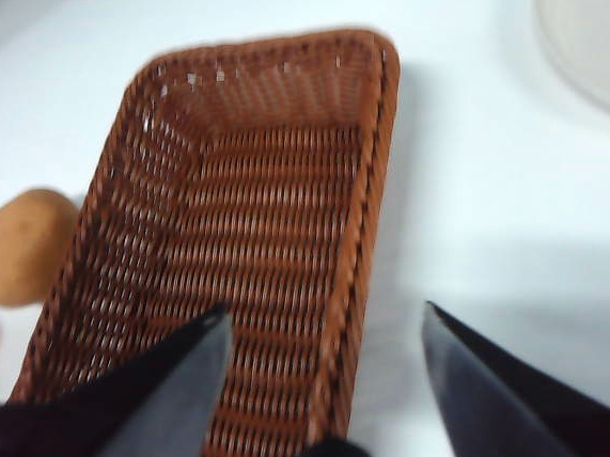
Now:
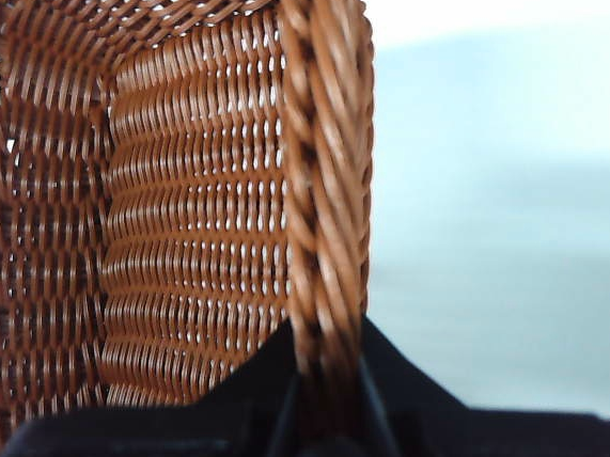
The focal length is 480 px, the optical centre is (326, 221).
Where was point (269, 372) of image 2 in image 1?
on the gripper
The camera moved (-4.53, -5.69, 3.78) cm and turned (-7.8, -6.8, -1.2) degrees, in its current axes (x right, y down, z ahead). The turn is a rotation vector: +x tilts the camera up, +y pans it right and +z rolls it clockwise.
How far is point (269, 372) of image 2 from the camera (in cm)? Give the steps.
Same point in image 1: it moves with the camera, so can't triangulate
Estimated depth ≈ 9.1 cm
